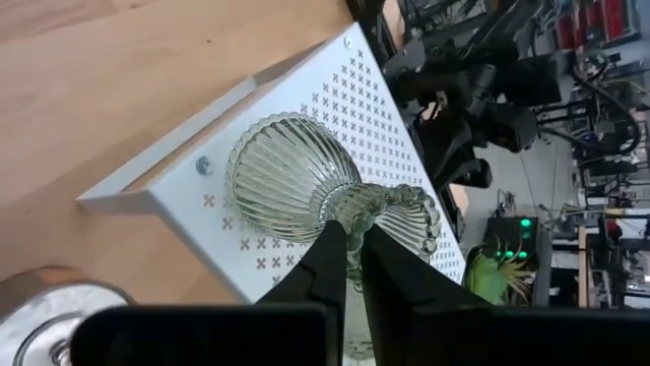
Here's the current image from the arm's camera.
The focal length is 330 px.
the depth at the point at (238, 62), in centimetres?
37.7
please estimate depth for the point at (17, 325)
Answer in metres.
0.161
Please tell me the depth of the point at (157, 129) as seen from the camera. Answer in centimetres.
30.4
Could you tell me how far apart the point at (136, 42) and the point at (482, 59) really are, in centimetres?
44.2
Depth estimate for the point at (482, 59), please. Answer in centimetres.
47.5
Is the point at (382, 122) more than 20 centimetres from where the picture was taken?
Yes.
